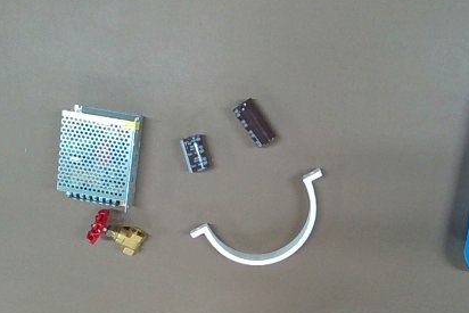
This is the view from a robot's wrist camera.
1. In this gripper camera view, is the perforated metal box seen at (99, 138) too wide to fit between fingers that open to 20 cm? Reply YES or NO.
NO.
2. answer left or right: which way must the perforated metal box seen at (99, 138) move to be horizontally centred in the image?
Right.
